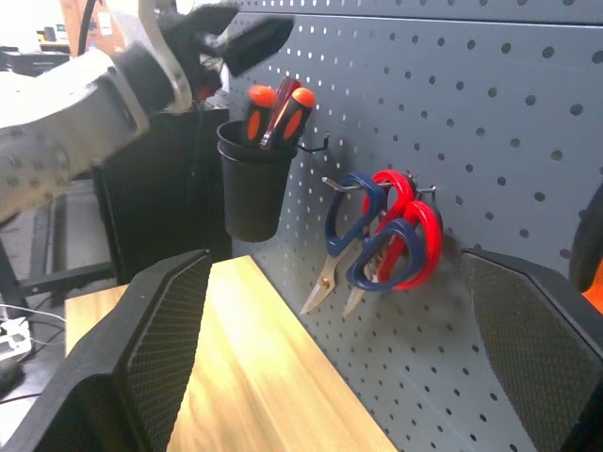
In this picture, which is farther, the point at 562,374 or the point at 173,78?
the point at 173,78

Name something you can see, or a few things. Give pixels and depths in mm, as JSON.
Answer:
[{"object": "cup", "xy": [253, 184], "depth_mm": 357}]

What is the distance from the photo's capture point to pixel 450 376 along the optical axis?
0.925ft

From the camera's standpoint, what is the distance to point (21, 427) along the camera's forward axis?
0.171 feet

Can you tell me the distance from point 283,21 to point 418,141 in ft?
0.462

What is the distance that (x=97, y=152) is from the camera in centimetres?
24.9

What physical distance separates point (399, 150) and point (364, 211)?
0.055 metres

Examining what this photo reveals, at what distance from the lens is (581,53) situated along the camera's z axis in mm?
169

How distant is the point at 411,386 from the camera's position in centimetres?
32.6

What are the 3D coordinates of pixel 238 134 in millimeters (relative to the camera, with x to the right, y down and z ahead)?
(-58, -90, 365)

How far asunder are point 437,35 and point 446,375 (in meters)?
0.245

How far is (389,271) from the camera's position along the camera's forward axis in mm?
289

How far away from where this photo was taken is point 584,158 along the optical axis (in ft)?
0.584

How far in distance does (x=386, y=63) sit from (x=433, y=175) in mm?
94

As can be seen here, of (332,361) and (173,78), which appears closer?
(173,78)

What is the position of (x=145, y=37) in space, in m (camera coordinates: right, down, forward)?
(-0.096, -0.119, 0.230)

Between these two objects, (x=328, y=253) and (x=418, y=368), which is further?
(x=328, y=253)

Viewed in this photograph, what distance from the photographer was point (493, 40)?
0.203m
